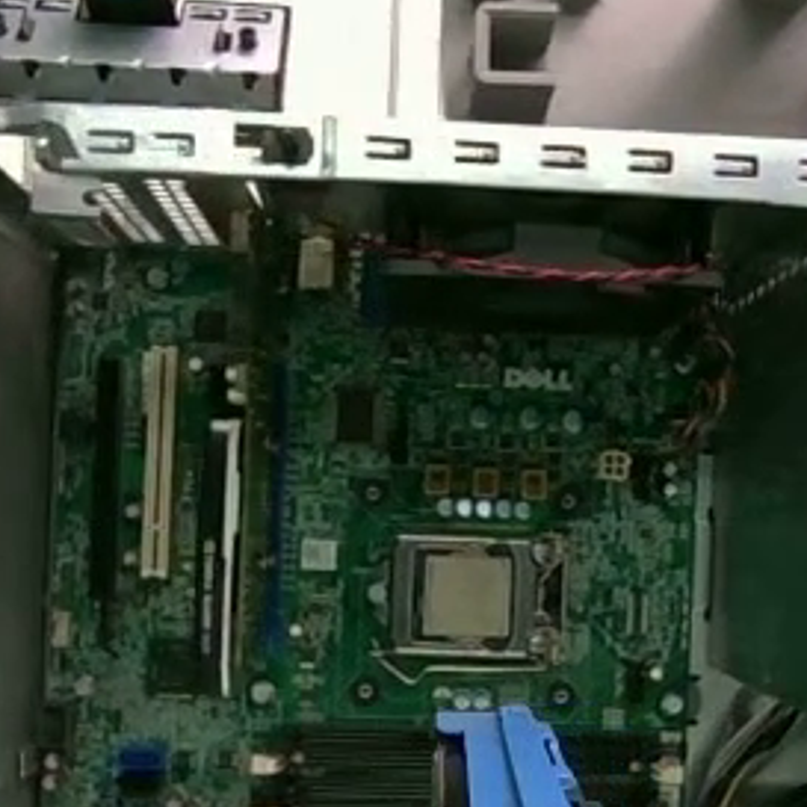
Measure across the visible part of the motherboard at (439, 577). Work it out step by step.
Real size ≈ 24.3 cm
Edges: (53, 560), (694, 589)
Apparent size = sqrt((694 - 53)^2 + (589 - 560)^2) = 642 px
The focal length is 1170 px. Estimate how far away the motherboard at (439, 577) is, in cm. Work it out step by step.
Distance from the camera = focal length * real size / apparent size = 1170 * 24.3 / 642 = 44.3 cm
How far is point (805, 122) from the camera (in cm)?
46.7
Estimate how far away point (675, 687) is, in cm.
45.0
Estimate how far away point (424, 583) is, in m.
0.440
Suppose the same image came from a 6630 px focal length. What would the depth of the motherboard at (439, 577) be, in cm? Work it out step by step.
Distance from the camera = focal length * real size / apparent size = 6630 * 24.3 / 642 = 250.9 cm
